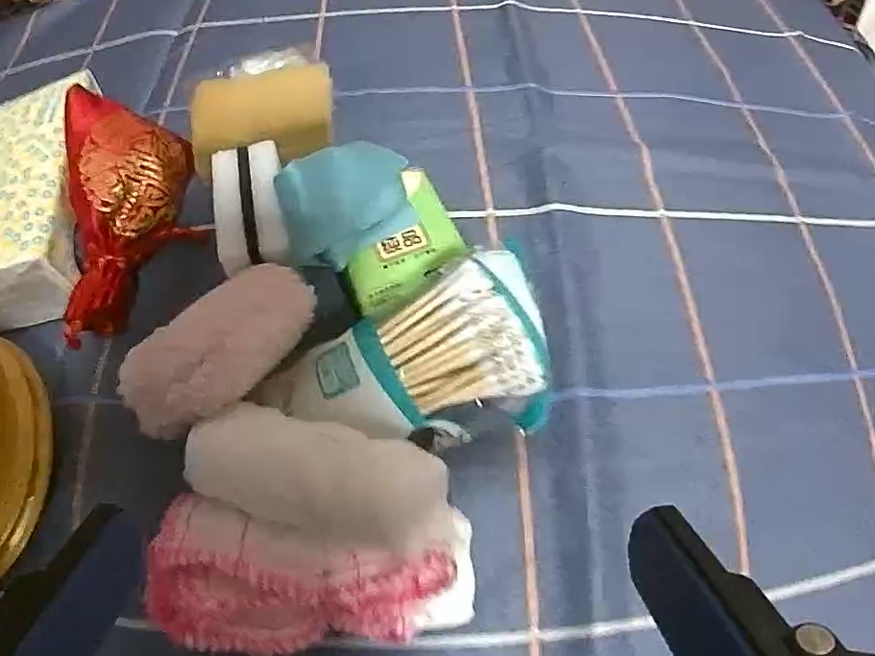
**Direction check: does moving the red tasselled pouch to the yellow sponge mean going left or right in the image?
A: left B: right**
B

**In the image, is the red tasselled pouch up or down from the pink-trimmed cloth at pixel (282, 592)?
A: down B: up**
B

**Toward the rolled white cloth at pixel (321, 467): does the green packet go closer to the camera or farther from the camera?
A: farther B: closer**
B

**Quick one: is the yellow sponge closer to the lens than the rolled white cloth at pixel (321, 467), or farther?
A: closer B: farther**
B

